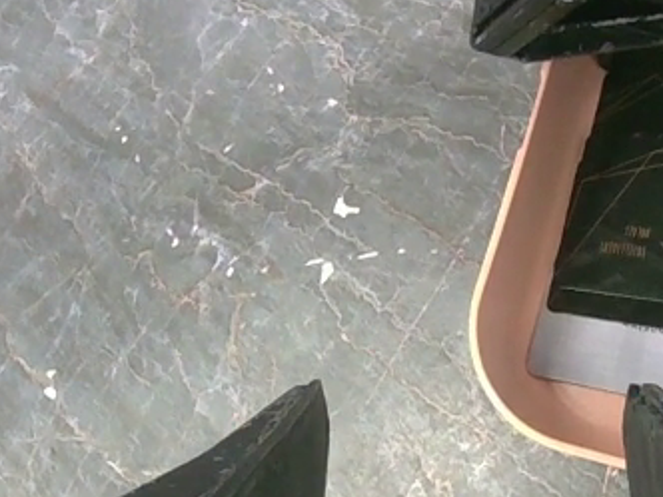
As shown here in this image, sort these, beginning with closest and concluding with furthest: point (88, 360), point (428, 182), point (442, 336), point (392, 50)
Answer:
1. point (442, 336)
2. point (428, 182)
3. point (392, 50)
4. point (88, 360)

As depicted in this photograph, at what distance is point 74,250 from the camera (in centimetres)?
38.8

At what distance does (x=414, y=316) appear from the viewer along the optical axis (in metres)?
0.30

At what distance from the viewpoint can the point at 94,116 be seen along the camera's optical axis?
16.10 inches

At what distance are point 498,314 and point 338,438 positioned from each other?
8.4cm

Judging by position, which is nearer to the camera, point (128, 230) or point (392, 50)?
point (392, 50)

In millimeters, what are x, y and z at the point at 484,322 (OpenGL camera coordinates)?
(44, -21, -242)

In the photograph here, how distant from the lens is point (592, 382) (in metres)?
0.26

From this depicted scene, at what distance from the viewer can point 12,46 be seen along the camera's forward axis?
451 mm

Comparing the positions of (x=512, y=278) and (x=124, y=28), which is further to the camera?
(x=124, y=28)

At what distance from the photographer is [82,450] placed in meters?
0.35

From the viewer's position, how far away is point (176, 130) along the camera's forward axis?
0.38 meters

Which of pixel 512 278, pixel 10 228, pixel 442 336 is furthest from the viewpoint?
pixel 10 228

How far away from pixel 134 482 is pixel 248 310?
0.08 meters

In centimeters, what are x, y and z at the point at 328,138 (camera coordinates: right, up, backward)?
(0.1, 4.2, -34.3)

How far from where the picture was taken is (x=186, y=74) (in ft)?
1.28

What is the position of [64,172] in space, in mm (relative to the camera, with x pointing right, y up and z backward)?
(-114, 32, -407)

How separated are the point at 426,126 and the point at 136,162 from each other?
0.13m

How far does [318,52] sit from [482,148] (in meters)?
0.09

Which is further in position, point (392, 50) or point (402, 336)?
point (392, 50)

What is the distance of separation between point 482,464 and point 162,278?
0.509ft

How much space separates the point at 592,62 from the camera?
0.927 ft

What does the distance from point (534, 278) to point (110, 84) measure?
0.761ft
